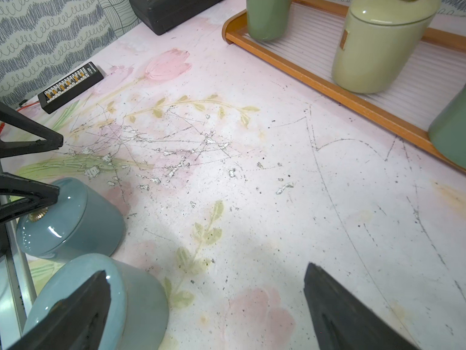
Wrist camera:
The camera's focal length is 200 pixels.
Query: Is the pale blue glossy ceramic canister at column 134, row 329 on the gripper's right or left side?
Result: Left
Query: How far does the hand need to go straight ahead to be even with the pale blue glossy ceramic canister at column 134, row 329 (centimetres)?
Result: 1.9 cm
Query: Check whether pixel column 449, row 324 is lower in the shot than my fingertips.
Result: Yes
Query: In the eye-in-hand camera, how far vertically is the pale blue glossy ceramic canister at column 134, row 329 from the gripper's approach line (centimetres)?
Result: Down: 7.8 cm
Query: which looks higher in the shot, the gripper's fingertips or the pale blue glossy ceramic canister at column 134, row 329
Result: The gripper's fingertips
